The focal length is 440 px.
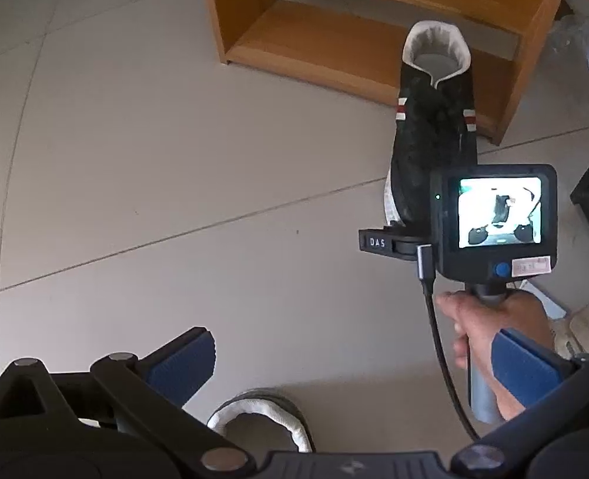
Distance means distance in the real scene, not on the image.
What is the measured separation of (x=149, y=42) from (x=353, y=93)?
1.228ft

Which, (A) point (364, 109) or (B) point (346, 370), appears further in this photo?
(A) point (364, 109)

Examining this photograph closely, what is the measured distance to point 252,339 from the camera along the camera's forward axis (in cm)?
40.7

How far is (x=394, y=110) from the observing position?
54.1cm

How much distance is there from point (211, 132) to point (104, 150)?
0.15m

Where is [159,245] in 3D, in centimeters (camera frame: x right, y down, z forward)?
(-14.9, 0.7, 46.5)

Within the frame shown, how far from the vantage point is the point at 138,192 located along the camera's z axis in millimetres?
504

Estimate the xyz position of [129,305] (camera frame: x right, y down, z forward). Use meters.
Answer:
(-0.175, 0.069, 0.433)

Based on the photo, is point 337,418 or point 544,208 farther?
point 337,418

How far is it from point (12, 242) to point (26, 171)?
0.383 ft

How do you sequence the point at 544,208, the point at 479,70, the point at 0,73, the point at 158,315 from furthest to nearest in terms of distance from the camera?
the point at 0,73
the point at 479,70
the point at 158,315
the point at 544,208

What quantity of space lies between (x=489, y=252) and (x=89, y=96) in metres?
0.61

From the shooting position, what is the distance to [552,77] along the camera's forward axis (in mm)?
561

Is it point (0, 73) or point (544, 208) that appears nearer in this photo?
point (544, 208)

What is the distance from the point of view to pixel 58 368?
1.316 ft

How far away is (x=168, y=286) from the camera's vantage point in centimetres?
44.1

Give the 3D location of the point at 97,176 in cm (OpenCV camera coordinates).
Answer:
(-25.8, -7.8, 52.3)

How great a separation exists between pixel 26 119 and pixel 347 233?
549 mm

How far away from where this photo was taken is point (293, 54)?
57.3cm

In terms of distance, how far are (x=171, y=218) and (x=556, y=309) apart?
1.405ft

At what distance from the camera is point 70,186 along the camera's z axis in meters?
0.52

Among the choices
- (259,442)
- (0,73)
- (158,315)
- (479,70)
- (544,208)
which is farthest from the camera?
(0,73)

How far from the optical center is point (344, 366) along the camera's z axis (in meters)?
0.39
